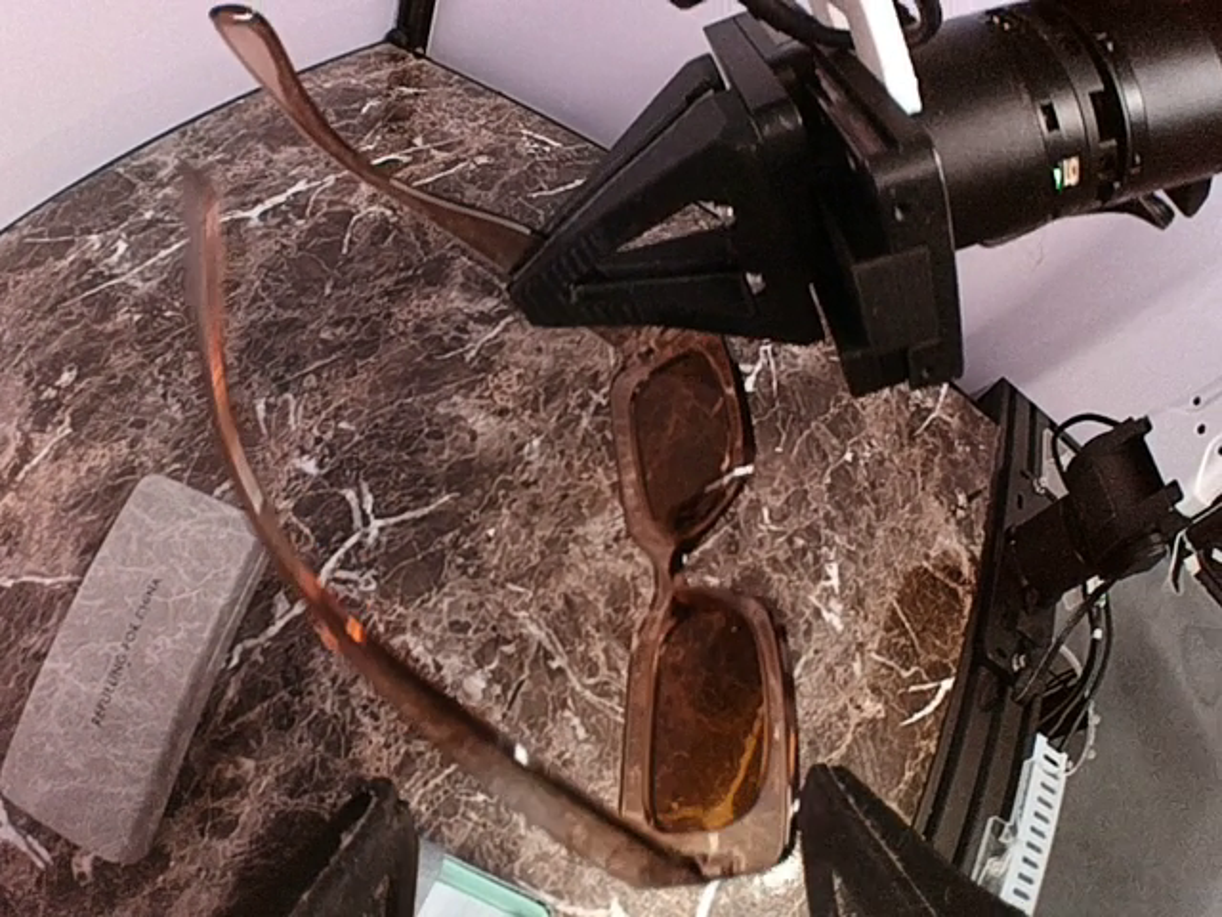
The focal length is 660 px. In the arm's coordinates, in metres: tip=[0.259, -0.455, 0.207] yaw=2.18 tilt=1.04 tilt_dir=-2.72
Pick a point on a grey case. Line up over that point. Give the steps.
Grey case: pixel (117, 702)
Where the gripper would land: (470, 832)
Offset right in the picture ≈ -0.149 m
Offset up in the picture ≈ 0.027 m
Picture right, in the arm's axes = (cos(yaw), sin(yaw)) = (cos(2.18), sin(2.18)) = (-0.572, 0.820)
Picture up, in the arm's axes = (-sin(yaw), cos(yaw)) = (-0.820, -0.572)
Move = offset right * picture right + offset up * picture up = -0.149 * (-0.572, 0.820) + 0.027 * (-0.820, -0.572) = (0.063, -0.138) m
New position = tip + move = (0.259, -0.455) + (0.063, -0.138) = (0.322, -0.593) m
Length of the move = sqrt(0.063^2 + (-0.138)^2) = 0.152 m
Lined up already (within 0.02 m)? 0.152 >= 0.02, so no
